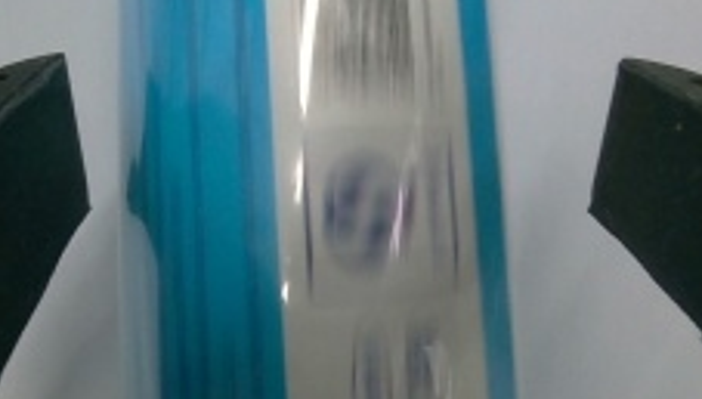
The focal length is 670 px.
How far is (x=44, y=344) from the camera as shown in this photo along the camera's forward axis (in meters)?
0.125

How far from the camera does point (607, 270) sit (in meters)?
0.151

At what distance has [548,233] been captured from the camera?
0.148 metres

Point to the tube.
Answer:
[329,171]

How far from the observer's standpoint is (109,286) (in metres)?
0.128

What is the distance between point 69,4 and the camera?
12.9 centimetres

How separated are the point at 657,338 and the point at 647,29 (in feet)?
0.227

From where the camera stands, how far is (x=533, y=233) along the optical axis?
0.147 metres

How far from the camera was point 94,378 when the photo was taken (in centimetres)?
12.6

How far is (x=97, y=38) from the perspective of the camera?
0.130m

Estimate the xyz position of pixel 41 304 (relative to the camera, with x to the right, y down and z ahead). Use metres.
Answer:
(-0.060, 0.020, 0.126)

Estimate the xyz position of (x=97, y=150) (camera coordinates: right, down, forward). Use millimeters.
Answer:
(-50, -10, 130)
